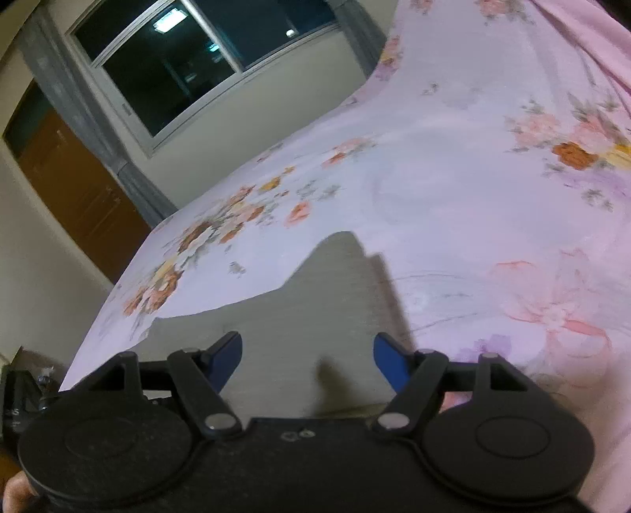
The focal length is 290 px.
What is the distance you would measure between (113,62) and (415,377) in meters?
2.598

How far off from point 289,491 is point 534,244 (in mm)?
256

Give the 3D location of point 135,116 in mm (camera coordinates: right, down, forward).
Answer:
(-1307, -1129, 1723)

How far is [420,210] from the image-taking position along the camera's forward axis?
1.035 ft

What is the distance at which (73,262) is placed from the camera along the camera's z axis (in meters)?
2.173

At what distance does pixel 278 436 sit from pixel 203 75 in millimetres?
2237

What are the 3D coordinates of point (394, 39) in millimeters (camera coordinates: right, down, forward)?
(257, -673, 653)

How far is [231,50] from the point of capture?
1.574 metres

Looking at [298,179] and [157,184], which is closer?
[298,179]

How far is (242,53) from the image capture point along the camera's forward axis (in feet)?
5.224

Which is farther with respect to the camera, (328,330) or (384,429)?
(328,330)

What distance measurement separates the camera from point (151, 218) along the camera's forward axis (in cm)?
199.8

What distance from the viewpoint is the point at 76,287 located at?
2.124 m

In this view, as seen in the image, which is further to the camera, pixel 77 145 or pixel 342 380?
pixel 77 145

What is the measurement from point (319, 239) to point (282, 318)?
13.9 centimetres

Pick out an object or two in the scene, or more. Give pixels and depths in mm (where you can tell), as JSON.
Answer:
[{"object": "floral bedsheet", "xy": [473, 197], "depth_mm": 279}, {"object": "pants", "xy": [316, 316], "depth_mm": 272}, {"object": "dark window", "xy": [189, 67]}]

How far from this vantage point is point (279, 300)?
0.318 meters

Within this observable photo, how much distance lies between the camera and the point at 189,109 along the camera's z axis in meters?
1.756
